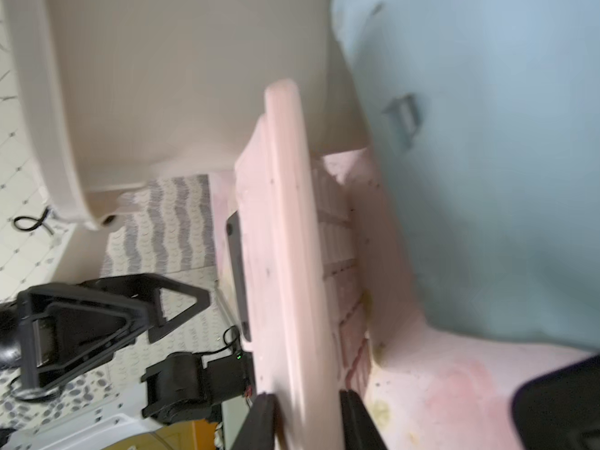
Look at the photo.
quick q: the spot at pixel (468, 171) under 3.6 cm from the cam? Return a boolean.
false
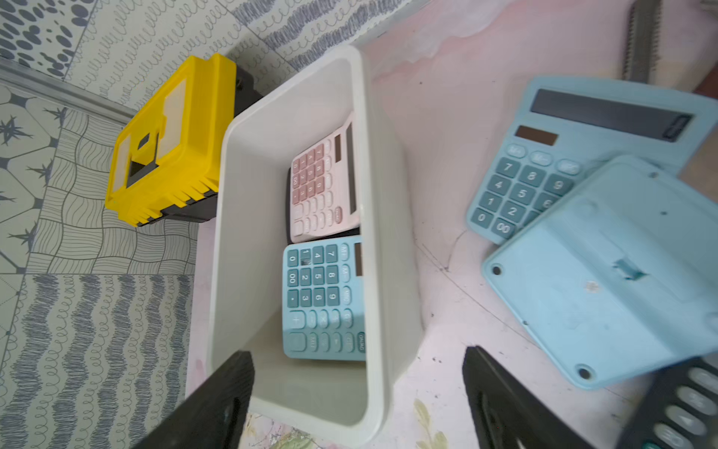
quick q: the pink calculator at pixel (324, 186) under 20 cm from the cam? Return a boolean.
false
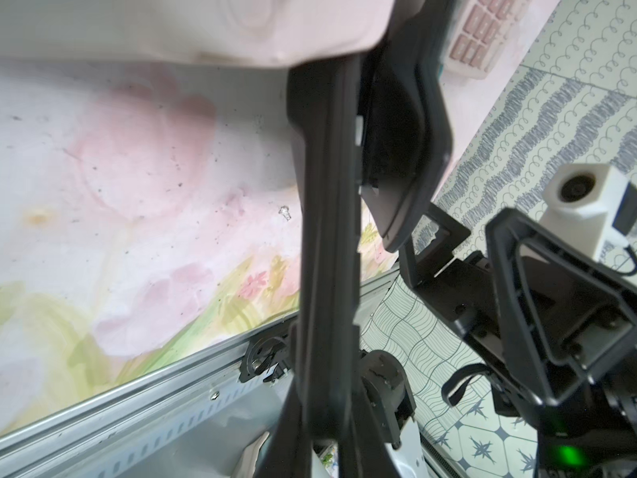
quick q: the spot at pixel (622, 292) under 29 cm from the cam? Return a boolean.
true
